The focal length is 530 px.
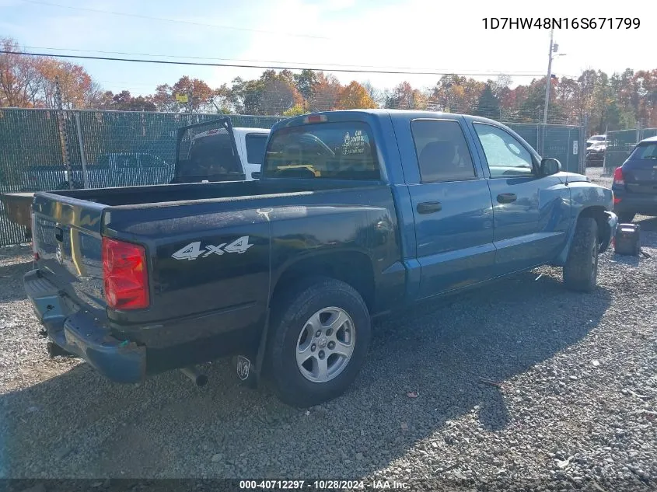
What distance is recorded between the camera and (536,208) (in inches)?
204

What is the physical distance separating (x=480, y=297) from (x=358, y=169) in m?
2.42

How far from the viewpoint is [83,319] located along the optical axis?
10.1ft

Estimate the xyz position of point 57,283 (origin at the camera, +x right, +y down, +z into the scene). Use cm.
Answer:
(-179, 25, 350)

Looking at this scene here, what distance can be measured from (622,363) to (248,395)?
288 centimetres

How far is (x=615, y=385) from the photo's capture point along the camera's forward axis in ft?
12.4

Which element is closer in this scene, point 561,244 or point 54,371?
point 54,371

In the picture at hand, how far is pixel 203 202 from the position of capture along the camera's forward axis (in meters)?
2.95

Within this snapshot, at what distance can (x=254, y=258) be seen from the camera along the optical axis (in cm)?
304

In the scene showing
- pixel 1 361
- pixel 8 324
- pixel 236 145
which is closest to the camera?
pixel 1 361

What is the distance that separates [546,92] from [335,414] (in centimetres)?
4492

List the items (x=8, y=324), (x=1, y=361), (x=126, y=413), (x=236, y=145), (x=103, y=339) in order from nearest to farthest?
(x=103, y=339) < (x=126, y=413) < (x=1, y=361) < (x=8, y=324) < (x=236, y=145)

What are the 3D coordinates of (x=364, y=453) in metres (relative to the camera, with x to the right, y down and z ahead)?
(0.20, 1.19, 3.04)

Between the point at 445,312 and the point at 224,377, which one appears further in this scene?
the point at 445,312

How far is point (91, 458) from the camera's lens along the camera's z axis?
9.98 ft

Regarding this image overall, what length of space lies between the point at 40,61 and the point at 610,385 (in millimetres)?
52742

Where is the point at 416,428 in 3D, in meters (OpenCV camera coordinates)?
(0.54, 1.13, 3.27)

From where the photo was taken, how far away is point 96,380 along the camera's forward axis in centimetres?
395

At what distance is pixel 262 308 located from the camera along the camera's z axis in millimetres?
3156

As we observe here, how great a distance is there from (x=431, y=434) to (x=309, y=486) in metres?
0.86

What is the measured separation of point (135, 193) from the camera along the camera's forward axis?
177 inches

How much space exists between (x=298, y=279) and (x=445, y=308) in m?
2.45

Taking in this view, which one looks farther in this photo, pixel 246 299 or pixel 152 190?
pixel 152 190
